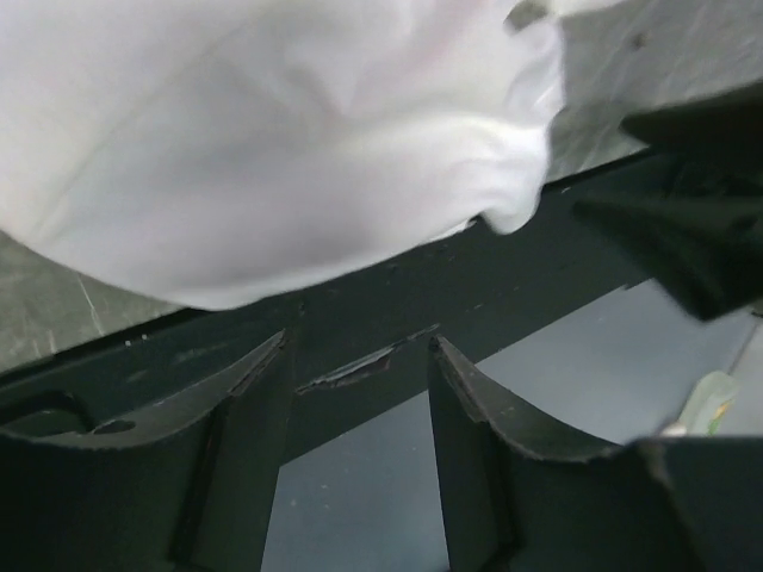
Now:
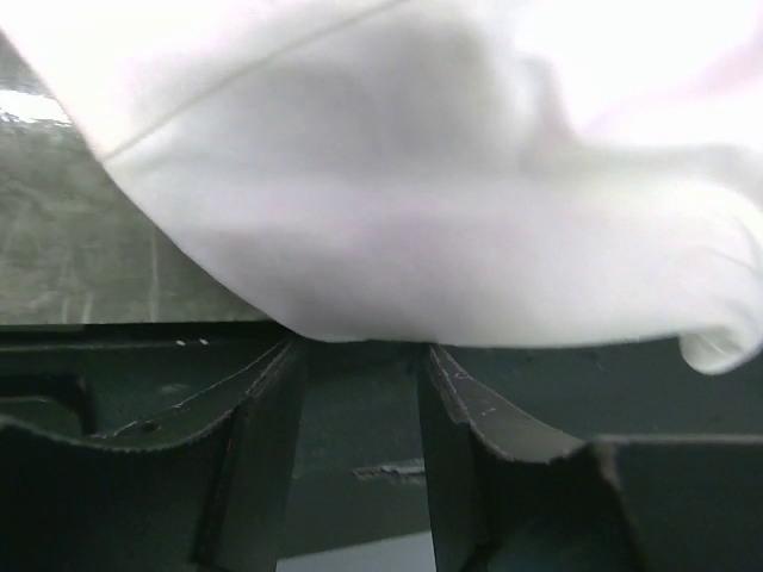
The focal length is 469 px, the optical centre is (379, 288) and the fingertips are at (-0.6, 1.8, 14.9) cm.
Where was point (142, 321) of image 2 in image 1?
[94, 338]
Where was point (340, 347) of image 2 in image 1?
[245, 310]
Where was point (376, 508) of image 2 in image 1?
[323, 411]
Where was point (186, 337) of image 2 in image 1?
[131, 338]
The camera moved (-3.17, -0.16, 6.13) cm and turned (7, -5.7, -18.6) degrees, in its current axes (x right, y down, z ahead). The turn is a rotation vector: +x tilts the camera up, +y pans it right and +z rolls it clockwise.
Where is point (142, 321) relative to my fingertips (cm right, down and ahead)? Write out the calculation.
Same point in image 1: (94, 338)
Lens distortion: small, but there's too little parallax to triangulate reliably
Depth by eye: about 13.5 cm
Right of the camera = (x - centre x) * depth / focal length = (142 - 379) * 13.5 / 469 = -6.8 cm
Down from the camera = (y - centre y) * depth / focal length = (321 - 288) * 13.5 / 469 = 0.9 cm
From the fingertips = (right, down, depth) - fingertips = (-6.8, 0.9, 13.5) - (-0.6, 1.8, 14.9) = (-6.2, -0.9, -1.4) cm
Between the fingers? no
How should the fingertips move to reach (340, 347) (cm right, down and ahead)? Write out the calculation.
Same point in image 1: (245, 310)
Lens distortion: small
Corrected for the turn = (245, 310) rotated by (-7, 5.7, 18.6) degrees = (284, 330)
Parallax in x = 284 - 340 = -56 px
Pixels from centre = 284 - 379 = -95 px
Depth = (focal length * move right - pixels from centre * move ahead) / parallax = (469 * (-3.17) - (-95) * 6.13) / (-56) = (-1486.73 - (-582.35)) / (-56) = -904.38 / (-56) = 16.1 cm
Right of the camera = (x - centre x) * depth / focal length = (340 - 379) * 16.1 / 469 = -1.3 cm
Down from the camera = (y - centre y) * depth / focal length = (347 - 288) * 16.1 / 469 = 2.0 cm
From the fingertips = (right, down, depth) - fingertips = (-1.3, 2.0, 16.1) - (-0.6, 1.8, 14.9) = (-0.7, 0.2, 1.2) cm
Between the fingers? maybe
